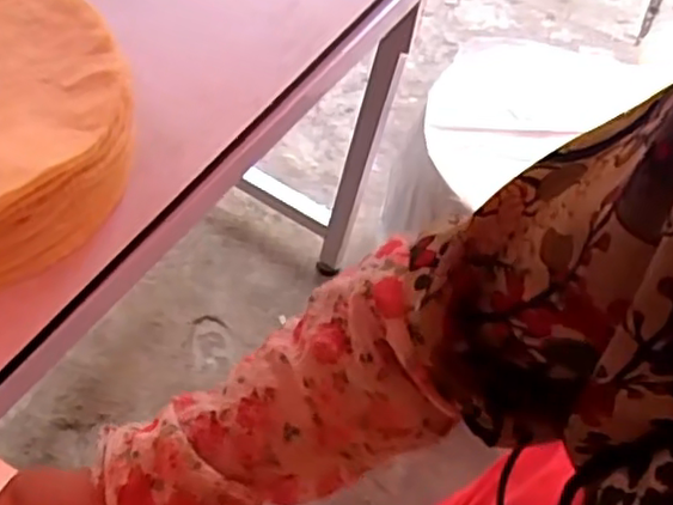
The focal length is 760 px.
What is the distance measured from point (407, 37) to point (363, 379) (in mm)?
841

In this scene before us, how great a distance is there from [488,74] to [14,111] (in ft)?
2.543

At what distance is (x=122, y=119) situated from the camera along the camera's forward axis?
705 mm

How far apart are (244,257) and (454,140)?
2.029 feet

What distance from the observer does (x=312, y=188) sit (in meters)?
1.705

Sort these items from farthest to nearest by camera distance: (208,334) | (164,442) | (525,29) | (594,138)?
1. (525,29)
2. (208,334)
3. (164,442)
4. (594,138)

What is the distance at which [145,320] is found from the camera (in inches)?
56.97

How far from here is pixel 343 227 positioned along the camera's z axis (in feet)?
4.932

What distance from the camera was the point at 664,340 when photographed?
268 millimetres

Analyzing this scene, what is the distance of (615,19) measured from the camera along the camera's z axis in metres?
2.293

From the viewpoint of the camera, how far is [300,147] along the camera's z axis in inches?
70.46

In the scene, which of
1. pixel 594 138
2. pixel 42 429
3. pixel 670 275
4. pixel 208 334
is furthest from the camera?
pixel 208 334

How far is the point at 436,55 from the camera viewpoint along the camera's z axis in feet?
6.672

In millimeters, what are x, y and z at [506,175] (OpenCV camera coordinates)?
(232, -109, 1092)

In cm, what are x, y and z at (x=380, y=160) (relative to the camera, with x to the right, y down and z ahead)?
(9.9, -22.0, 182.8)

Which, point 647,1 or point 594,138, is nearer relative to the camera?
point 594,138

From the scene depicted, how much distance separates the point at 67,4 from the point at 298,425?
544mm

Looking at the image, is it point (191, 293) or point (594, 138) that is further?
point (191, 293)

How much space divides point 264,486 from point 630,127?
0.266 metres

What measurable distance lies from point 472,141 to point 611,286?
86.4 centimetres

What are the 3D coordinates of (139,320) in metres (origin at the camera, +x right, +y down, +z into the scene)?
(-0.387, 0.132, 1.443)

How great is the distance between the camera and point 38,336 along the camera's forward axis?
23.86 inches
